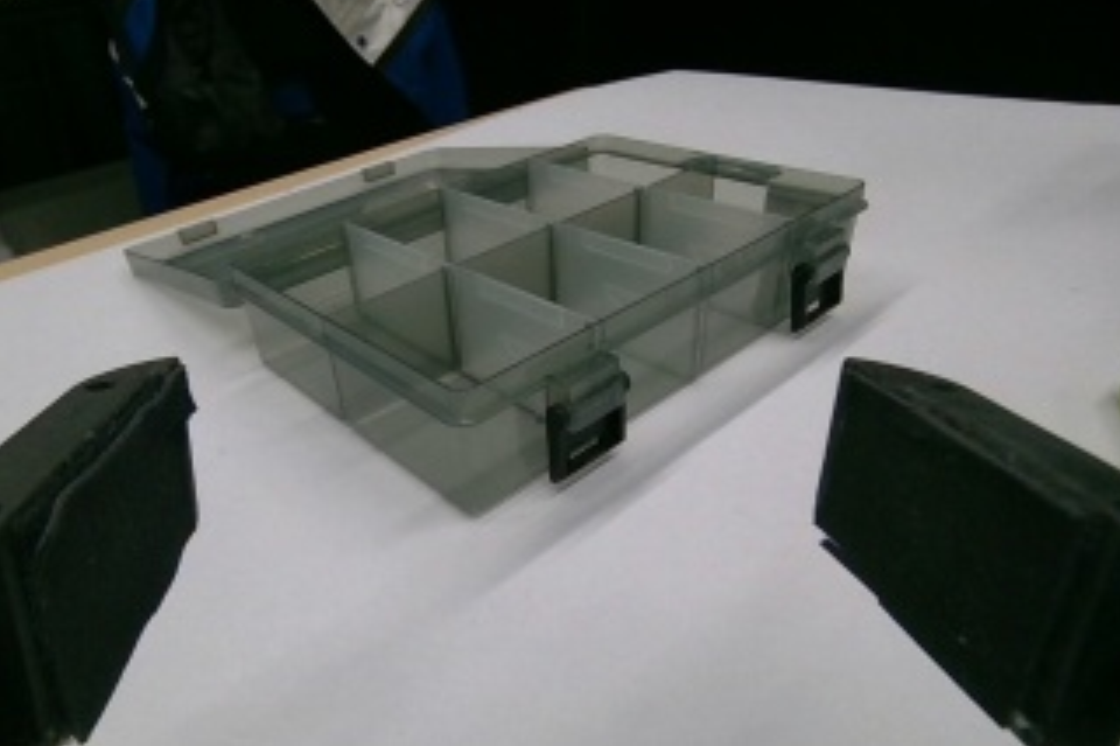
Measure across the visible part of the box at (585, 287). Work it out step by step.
True size ≈ 21.2 cm
Opposite edges: (292, 382), (862, 199)
Apparent size = √((862 - 292)² + (382 - 199)²) = 599 px
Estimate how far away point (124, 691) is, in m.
0.162
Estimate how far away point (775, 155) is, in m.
0.444
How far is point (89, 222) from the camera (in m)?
1.498
